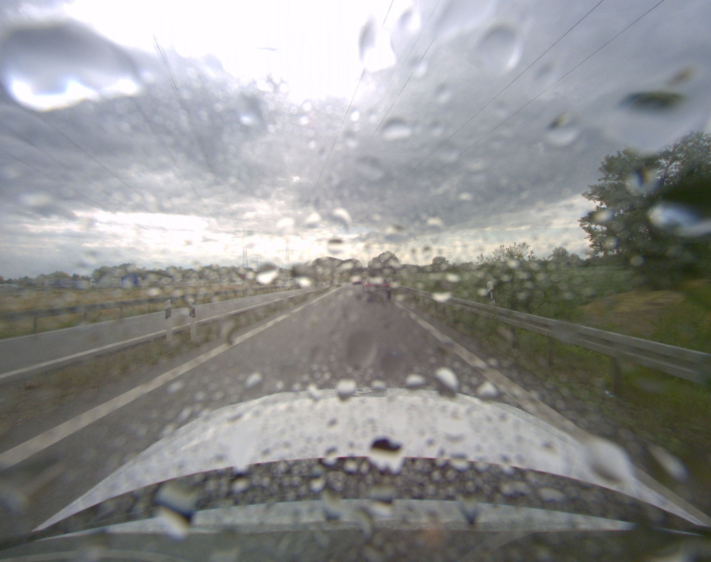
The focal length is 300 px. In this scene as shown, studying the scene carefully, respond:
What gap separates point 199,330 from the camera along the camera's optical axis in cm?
768

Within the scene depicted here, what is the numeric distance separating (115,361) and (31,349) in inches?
148

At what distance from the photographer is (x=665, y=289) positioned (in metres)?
42.1

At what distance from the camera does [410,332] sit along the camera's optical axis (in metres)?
7.98

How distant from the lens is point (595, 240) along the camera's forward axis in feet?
176

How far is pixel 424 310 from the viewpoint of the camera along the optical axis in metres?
12.8

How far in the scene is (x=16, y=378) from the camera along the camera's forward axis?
518cm

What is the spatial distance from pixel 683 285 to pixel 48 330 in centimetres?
6755

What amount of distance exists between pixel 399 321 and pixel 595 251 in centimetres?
6459

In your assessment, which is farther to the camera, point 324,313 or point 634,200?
point 634,200

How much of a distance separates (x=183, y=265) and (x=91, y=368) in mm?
2644

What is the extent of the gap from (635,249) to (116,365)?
195 feet

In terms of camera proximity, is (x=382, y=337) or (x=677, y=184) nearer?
(x=382, y=337)

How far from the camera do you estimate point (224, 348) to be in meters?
6.56

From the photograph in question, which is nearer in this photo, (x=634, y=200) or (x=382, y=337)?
(x=382, y=337)

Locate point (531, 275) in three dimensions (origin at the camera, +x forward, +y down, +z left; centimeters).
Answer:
(1240, -21, -733)

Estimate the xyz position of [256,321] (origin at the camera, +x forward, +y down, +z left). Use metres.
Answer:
(11.04, 1.44, 3.60)

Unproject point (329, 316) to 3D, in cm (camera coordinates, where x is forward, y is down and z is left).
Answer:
(1162, 133, 102)

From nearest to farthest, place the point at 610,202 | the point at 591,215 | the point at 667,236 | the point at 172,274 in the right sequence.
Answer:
the point at 172,274
the point at 667,236
the point at 610,202
the point at 591,215

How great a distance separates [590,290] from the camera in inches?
1558

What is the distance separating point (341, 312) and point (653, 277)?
52.9 meters

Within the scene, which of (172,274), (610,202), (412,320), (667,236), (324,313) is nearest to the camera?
(172,274)

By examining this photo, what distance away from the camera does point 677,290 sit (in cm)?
4003
